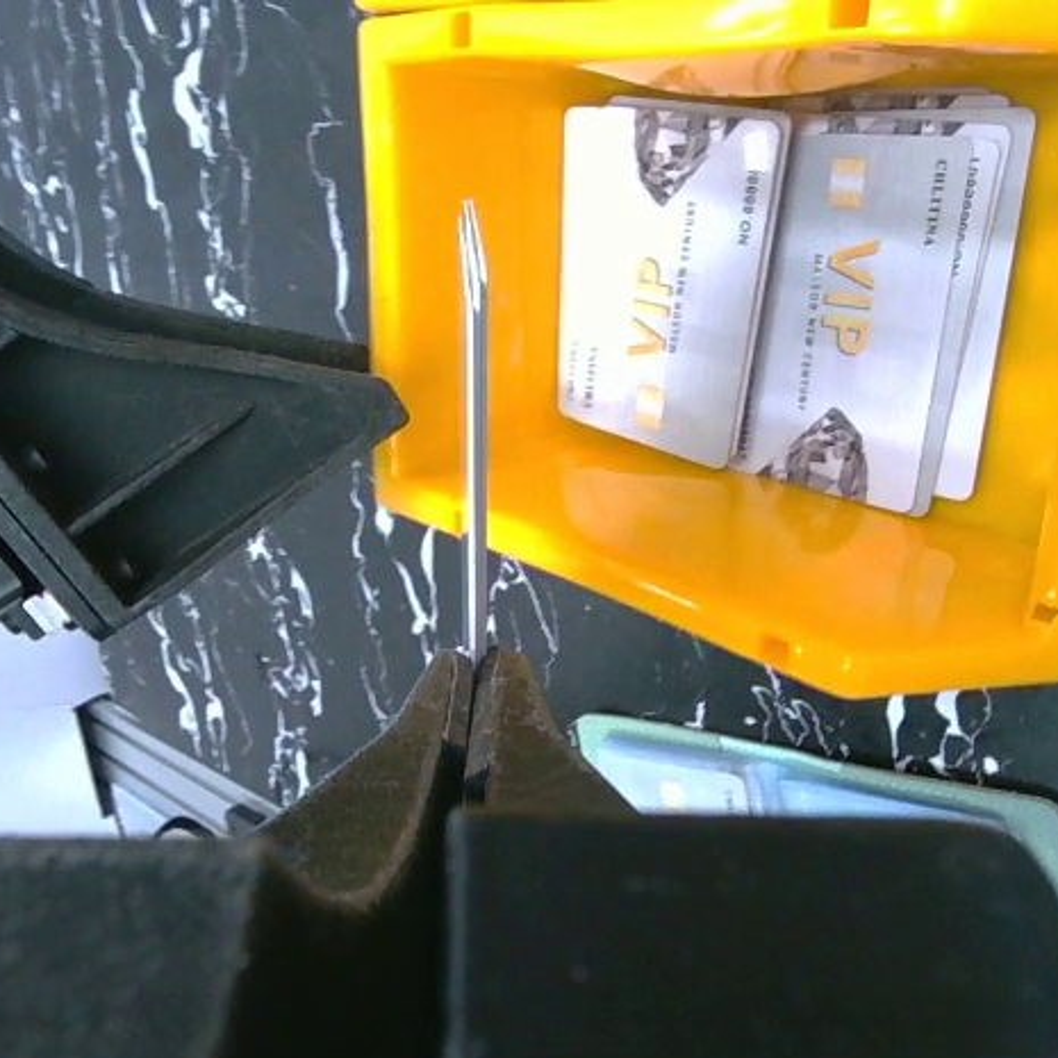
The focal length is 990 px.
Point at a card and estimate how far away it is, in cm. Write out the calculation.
Pixel: (672, 164)
Opposite edges: (645, 443), (679, 103)
Size in pixels = √((679 - 645)² + (443 - 103)²) = 342 px
Physical size ≈ 8.6 cm
Depth = focal length × physical size / size in pixels = 990 × 8.6 / 342 = 24.9 cm
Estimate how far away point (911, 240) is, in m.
0.221
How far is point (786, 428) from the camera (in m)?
0.256
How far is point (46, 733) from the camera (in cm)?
72.6
